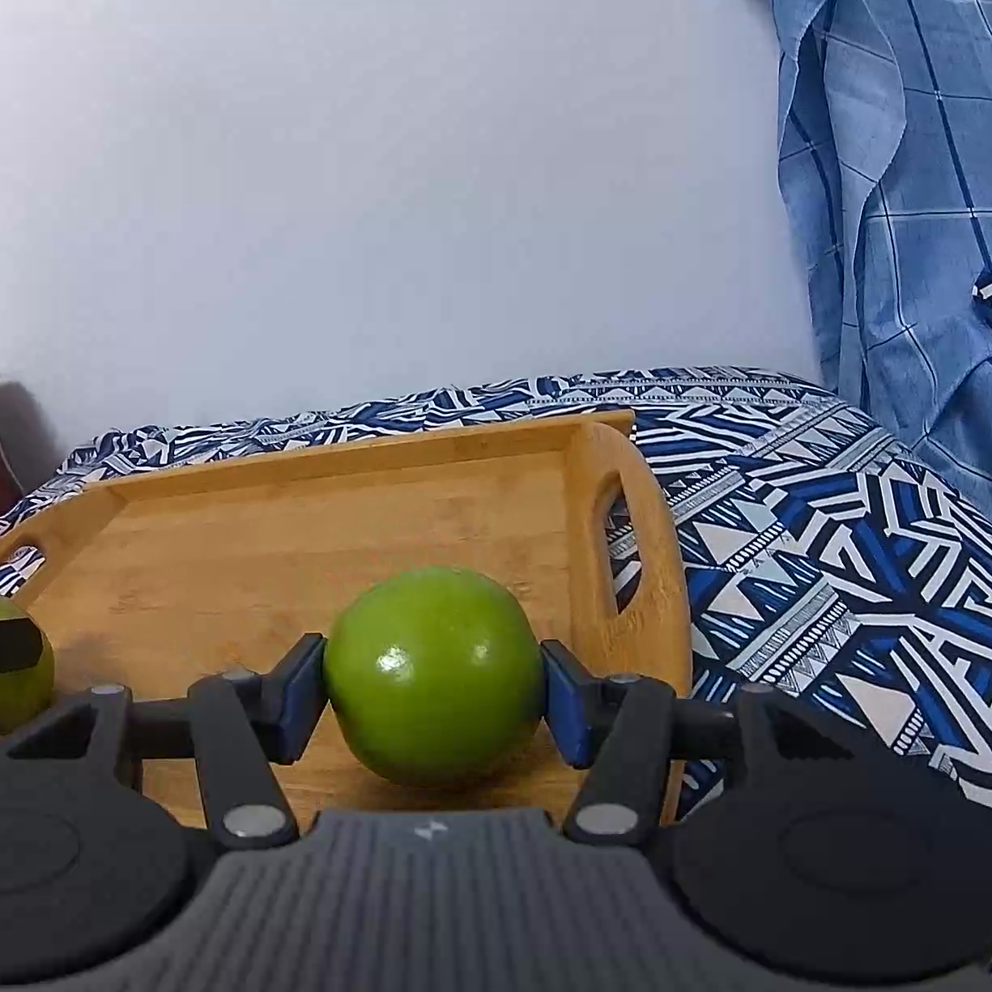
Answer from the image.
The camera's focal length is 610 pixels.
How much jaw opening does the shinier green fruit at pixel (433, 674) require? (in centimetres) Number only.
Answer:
4.4
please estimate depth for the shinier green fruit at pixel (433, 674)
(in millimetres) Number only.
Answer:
111
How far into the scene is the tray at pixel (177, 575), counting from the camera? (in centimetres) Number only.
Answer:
29.2
